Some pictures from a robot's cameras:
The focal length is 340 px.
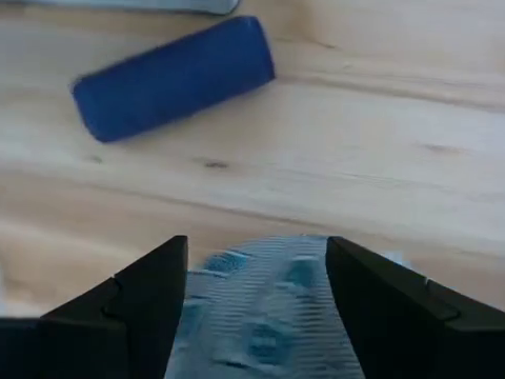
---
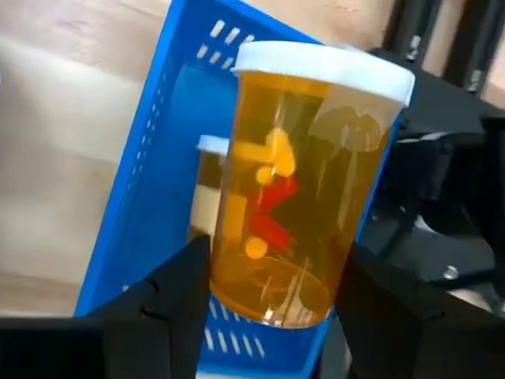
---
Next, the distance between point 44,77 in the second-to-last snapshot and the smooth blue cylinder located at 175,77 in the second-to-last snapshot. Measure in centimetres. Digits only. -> 10.5
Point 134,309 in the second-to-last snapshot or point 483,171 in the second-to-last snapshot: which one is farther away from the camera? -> point 483,171 in the second-to-last snapshot
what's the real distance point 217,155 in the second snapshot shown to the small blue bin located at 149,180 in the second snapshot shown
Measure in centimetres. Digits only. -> 4.6
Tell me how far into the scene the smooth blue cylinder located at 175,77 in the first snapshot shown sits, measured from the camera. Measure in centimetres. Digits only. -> 17.5
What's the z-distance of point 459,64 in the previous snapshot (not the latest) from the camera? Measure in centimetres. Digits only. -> 19.8
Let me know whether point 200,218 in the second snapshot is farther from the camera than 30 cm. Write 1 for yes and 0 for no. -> 0
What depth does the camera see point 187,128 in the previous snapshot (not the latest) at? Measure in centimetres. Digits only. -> 20.4
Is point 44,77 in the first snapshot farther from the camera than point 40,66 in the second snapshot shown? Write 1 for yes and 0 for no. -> 1
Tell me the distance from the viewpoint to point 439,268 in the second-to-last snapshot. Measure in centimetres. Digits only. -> 18.9
